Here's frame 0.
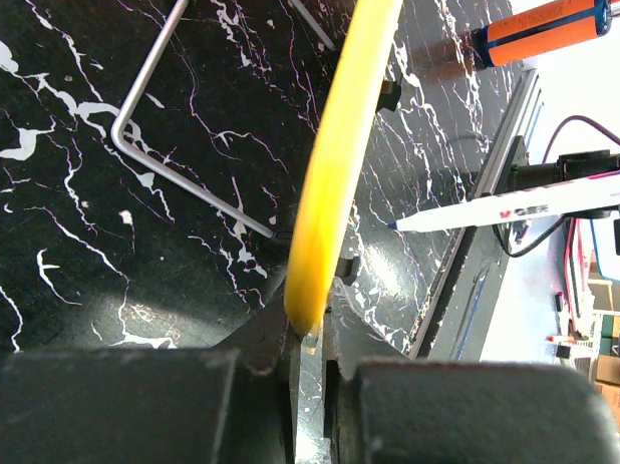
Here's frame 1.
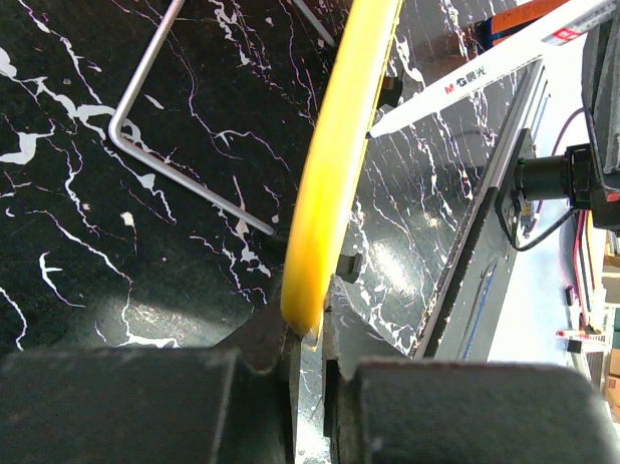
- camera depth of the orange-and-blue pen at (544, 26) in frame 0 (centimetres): 47.2
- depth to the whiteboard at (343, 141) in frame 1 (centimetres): 9.0
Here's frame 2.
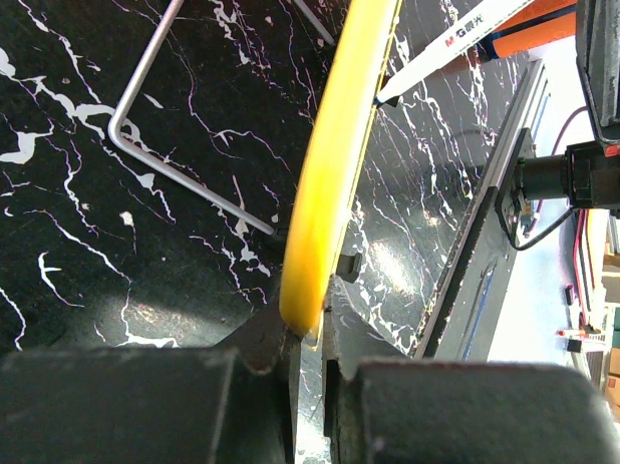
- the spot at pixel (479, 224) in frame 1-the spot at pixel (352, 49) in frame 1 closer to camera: spot at pixel (352, 49) in frame 1
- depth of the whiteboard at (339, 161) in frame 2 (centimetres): 9.0
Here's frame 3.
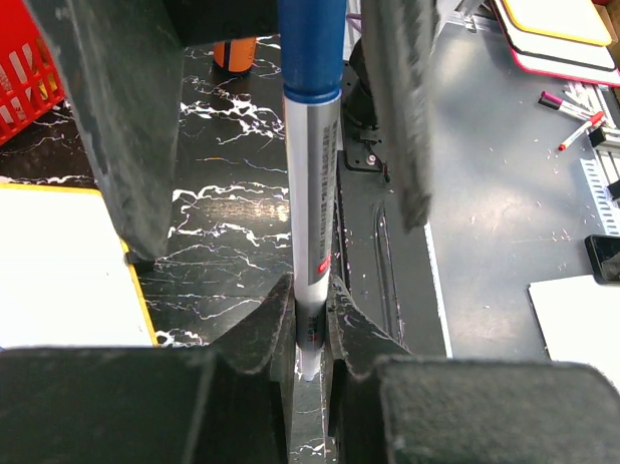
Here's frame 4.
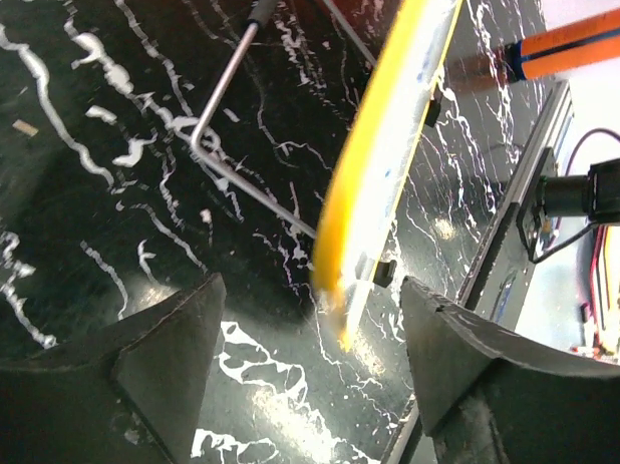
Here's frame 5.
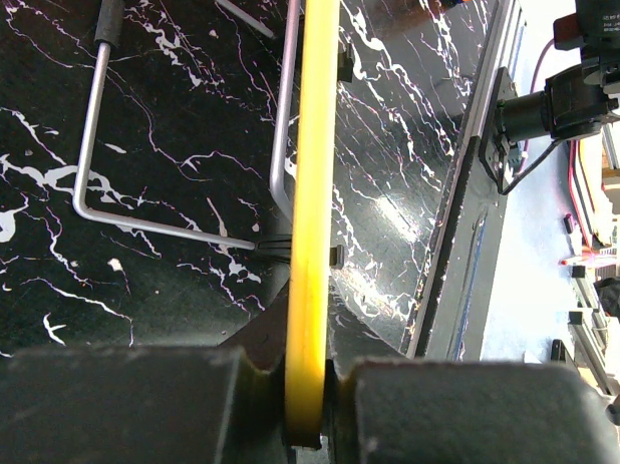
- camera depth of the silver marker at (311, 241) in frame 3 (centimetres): 9.7
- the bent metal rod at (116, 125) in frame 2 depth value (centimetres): 18.0
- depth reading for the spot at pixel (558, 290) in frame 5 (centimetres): 76.2
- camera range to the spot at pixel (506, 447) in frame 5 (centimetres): 2.9
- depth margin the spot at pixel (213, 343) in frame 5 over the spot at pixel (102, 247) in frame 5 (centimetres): 3.8
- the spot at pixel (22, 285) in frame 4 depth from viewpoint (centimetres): 15.5
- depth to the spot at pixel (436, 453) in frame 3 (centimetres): 3.2
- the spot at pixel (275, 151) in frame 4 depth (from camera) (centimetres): 24.5
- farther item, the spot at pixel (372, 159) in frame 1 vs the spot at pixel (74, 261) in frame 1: spot at pixel (372, 159) in frame 1
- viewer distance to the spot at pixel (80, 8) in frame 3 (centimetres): 7.2
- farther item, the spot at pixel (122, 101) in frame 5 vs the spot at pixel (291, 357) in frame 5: spot at pixel (122, 101) in frame 5
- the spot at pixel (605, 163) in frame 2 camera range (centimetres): 47.4
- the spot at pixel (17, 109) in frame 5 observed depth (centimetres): 17.3
